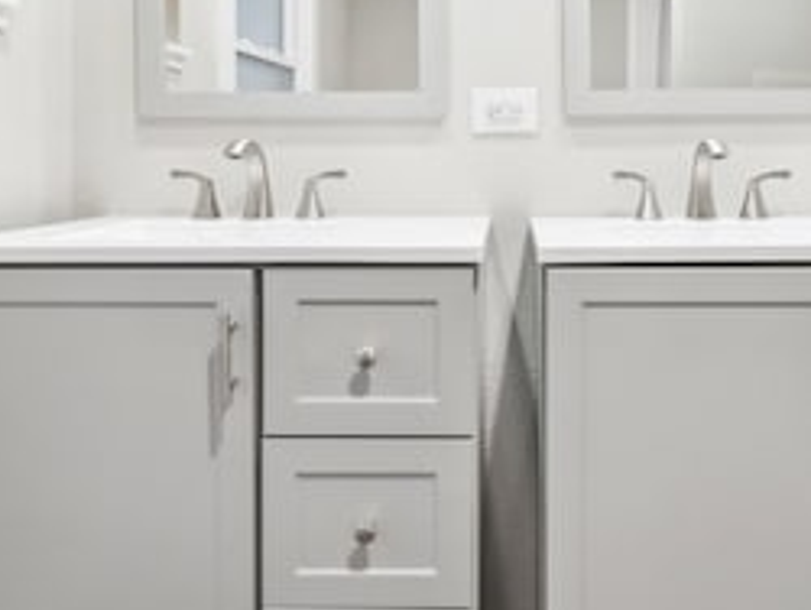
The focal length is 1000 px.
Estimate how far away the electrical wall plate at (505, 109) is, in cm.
197.4
